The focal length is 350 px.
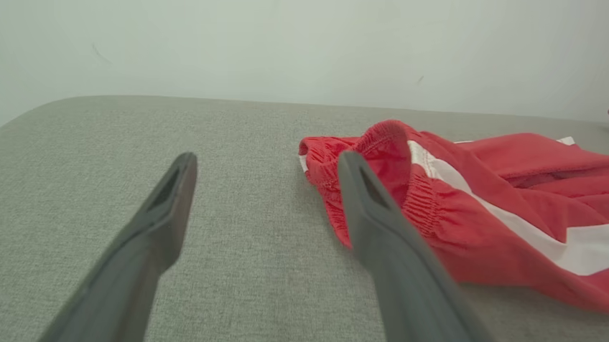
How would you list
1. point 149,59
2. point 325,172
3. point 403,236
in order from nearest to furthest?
1. point 403,236
2. point 325,172
3. point 149,59

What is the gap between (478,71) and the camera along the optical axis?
25.56 inches

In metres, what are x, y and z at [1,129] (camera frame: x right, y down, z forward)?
(-0.372, -0.050, 0.378)

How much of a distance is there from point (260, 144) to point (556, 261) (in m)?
0.257

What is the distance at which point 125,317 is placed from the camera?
62 millimetres

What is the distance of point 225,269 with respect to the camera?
0.229 meters

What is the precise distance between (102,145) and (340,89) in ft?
1.410

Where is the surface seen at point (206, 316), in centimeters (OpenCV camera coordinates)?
(-5.8, 8.7, 20.4)

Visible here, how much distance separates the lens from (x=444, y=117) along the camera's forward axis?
48.0 cm

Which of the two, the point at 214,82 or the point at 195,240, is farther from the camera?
the point at 214,82

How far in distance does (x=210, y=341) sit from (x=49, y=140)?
30.2 centimetres

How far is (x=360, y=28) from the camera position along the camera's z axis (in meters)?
0.592

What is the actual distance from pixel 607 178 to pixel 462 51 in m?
0.402

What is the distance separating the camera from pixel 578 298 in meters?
0.220

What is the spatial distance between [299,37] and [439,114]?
0.858ft

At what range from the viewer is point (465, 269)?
215 millimetres

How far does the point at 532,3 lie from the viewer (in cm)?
59.7

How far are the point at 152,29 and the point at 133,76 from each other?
0.094m

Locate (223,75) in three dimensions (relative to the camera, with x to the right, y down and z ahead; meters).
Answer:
(-0.145, -0.173, 0.609)

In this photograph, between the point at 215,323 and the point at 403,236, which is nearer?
the point at 403,236

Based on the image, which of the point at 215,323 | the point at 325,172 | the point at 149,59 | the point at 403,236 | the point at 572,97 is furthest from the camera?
the point at 572,97

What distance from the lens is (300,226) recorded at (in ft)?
0.867

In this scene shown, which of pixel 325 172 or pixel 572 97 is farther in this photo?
pixel 572 97
